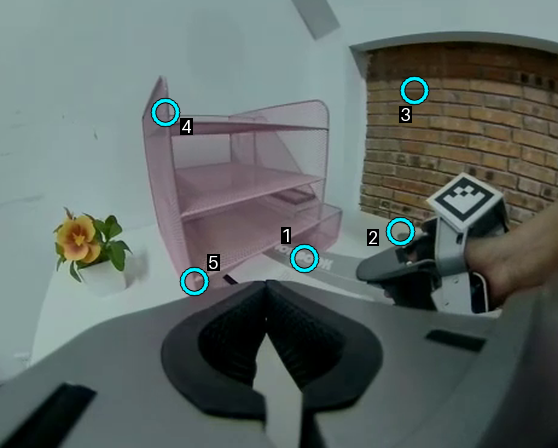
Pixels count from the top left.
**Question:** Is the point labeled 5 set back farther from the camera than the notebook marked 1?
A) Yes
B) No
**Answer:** B) No

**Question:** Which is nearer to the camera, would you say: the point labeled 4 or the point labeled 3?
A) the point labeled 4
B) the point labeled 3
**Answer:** A) the point labeled 4

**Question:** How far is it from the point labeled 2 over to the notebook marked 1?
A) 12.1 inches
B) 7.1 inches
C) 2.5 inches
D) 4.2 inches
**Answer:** A) 12.1 inches

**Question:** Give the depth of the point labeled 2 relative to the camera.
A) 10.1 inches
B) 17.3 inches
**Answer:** B) 17.3 inches

